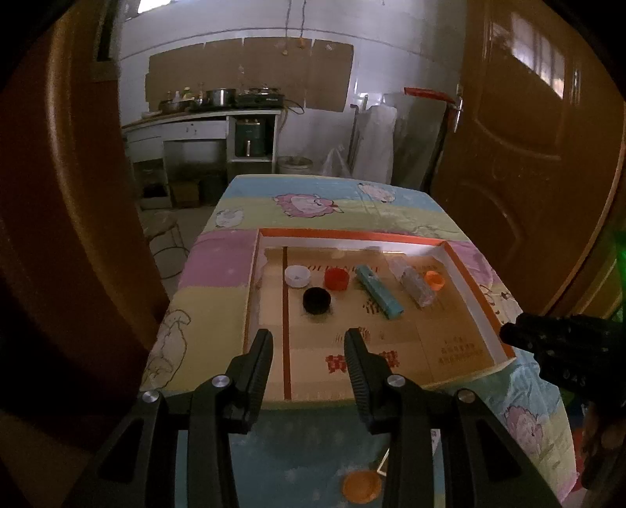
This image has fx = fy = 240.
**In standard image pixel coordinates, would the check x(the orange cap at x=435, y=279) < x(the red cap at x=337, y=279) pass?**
no

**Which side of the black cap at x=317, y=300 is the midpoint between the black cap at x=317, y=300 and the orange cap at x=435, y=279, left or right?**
right

